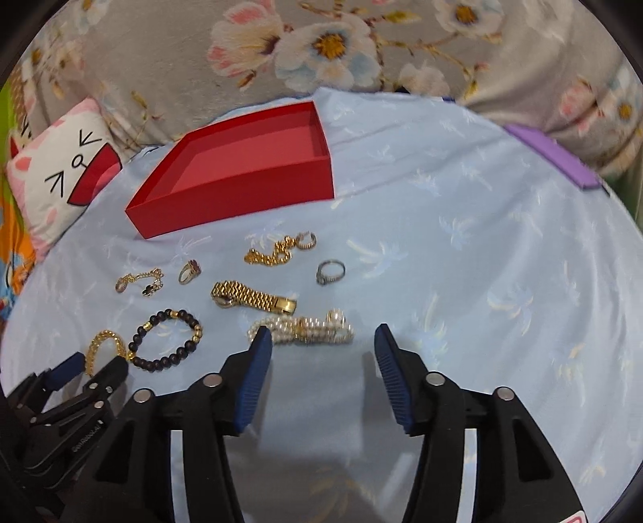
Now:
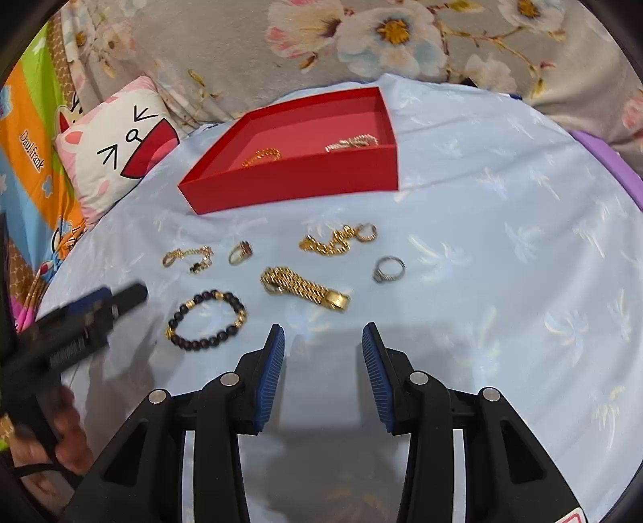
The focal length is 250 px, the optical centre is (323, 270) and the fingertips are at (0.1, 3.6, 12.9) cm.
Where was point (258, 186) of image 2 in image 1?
[201, 206]
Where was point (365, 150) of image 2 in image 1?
[300, 163]
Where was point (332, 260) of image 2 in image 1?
[276, 270]
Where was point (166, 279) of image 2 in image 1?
[121, 304]
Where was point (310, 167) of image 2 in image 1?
[249, 184]
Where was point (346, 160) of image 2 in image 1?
[283, 175]
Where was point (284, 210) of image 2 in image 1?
[227, 227]
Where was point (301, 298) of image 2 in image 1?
[251, 308]
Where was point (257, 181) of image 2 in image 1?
[200, 200]
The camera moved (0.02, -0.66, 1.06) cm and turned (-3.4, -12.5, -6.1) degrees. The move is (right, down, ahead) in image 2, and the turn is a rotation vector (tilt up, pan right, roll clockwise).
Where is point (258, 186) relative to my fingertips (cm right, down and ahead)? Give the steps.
In image 1: (201, 206)
Lens distortion: too large to triangulate
Depth by eye: about 23.7 cm
Right of the camera: about -6.6 cm
Down from the camera: about -8.5 cm
Offset = (right, down, depth) - fingertips = (-6.6, -8.5, 23.7) - (0.1, 3.6, 12.9) = (-6.7, -12.1, 10.8) cm
Between the fingers? no
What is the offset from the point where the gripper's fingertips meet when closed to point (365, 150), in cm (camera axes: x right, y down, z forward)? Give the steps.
In image 1: (300, 163)
Lens distortion: small
Corrected for the turn = (300, 163) rotated by (3.4, 12.5, 6.1) degrees = (368, 145)
Shift in y = 145 - 150 = -5 px, too small to triangulate
Depth by eye: about 19.2 cm
Right of the camera: about 3.6 cm
Down from the camera: about -10.2 cm
Offset = (right, down, depth) - fingertips = (3.6, -10.2, 19.2) - (0.1, 3.6, 12.9) = (3.5, -13.8, 6.3) cm
Between the fingers? no
